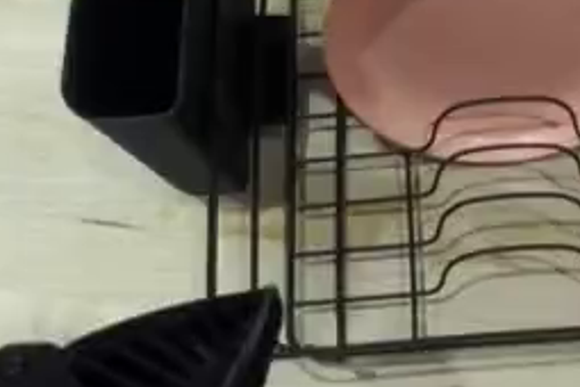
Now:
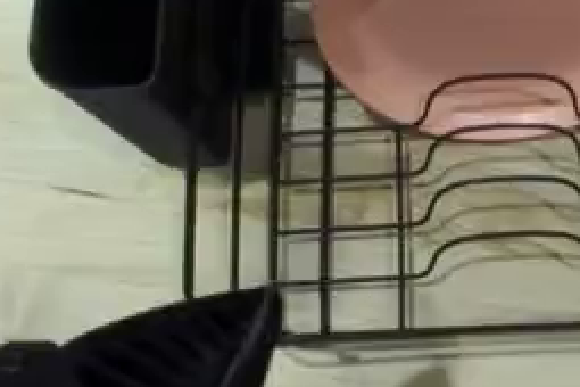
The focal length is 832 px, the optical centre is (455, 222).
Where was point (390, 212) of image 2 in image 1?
[401, 233]
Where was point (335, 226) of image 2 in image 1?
[349, 247]
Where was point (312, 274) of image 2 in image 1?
[328, 293]
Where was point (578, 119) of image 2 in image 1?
[579, 138]
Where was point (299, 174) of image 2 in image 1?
[313, 199]
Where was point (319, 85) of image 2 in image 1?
[331, 115]
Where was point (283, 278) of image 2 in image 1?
[300, 298]
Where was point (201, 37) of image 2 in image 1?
[220, 70]
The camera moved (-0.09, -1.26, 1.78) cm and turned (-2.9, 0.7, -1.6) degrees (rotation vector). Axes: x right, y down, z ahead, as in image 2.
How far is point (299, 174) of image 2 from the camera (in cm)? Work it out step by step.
Match in image 1: (313, 199)
Lens distortion: small
Without the rotation = (313, 199) rotated by (2.9, -0.7, 1.6) degrees = (303, 153)
Parallax in y = 153 - 174 = -21 px
Pixels from centre = 153 - 222 = -69 px
Depth = (focal length × move down - pixels from centre × move ahead) / parallax = (832 × (-1.26) - (-69) × 1.78) / (-21) = (-1048.32 - (-122.82)) / (-21) = -925.5 / (-21) = 44.1 cm
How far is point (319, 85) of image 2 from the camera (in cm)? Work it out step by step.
Match in image 1: (331, 115)
Lens distortion: small
Without the rotation = (331, 115) rotated by (2.9, -0.7, 1.6) degrees = (323, 68)
Parallax in y = 68 - 85 = -17 px
Pixels from centre = 68 - 222 = -154 px
Depth = (focal length × move down - pixels from centre × move ahead) / parallax = (832 × (-1.26) - (-154) × 1.78) / (-17) = (-1048.32 - (-274.12)) / (-17) = -774.2 / (-17) = 45.5 cm
